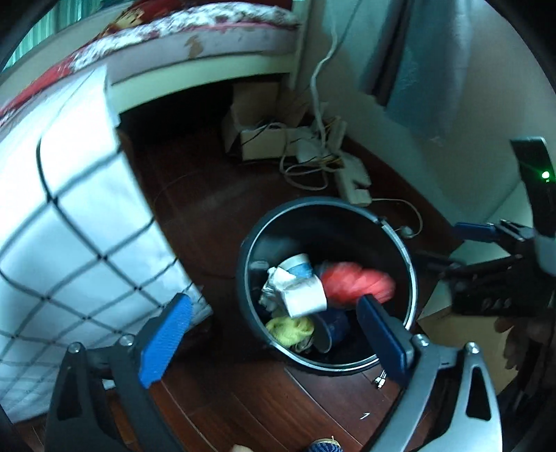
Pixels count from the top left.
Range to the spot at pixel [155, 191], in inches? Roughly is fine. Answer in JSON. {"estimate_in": 24}
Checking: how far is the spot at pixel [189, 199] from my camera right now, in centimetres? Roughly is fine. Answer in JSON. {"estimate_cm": 60}
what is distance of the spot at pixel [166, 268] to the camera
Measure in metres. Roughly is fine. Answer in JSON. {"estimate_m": 0.12}
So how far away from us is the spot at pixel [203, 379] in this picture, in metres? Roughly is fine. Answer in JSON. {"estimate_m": 0.35}
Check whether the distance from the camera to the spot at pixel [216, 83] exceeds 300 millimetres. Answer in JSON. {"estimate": true}
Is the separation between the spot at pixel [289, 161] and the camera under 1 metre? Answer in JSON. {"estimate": true}
